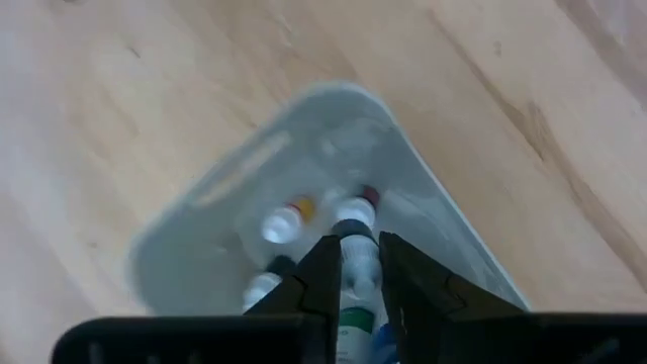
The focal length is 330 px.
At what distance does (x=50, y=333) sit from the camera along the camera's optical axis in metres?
0.282

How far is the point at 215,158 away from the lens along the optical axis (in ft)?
0.701

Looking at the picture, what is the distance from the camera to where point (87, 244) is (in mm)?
255

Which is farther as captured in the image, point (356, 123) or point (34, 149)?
point (34, 149)

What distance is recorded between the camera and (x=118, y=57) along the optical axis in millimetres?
220

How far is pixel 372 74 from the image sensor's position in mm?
182

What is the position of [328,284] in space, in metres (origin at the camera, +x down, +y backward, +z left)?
(0.021, -0.070, 0.000)

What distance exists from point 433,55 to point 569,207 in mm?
107

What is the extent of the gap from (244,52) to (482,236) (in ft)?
0.575

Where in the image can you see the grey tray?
(202, 228)

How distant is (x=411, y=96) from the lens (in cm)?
17.8

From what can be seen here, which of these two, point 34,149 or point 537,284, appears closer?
point 537,284

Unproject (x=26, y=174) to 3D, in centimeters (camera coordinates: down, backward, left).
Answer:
(-0.9, -25.9, 23.9)

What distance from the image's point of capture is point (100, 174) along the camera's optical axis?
240 millimetres

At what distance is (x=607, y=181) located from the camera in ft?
0.533

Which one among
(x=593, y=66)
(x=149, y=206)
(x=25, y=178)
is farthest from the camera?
(x=25, y=178)

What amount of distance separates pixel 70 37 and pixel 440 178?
0.266m

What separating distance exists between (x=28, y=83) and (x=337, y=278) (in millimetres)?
297
